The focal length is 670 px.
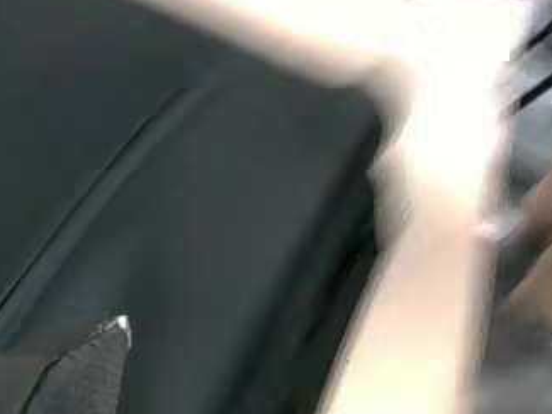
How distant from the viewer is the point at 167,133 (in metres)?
0.333

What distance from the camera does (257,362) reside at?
0.247 m

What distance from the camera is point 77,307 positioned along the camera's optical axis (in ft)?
0.752

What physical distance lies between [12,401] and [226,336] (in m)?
0.180

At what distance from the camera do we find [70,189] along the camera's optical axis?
11.04 inches

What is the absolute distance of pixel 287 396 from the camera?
255 millimetres

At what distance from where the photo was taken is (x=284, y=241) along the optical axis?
0.300 m

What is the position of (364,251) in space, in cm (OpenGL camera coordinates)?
(4.4, -2.3, -32.9)

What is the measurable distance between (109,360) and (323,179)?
25.8 cm

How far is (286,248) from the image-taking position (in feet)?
0.975

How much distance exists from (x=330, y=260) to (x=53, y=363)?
0.779 ft

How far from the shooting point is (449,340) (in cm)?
33.5

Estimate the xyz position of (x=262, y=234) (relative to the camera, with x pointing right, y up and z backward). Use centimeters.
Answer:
(-0.6, -1.3, -29.8)

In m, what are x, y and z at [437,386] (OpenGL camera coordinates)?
(0.077, -0.085, -0.309)

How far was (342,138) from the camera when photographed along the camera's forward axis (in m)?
0.378
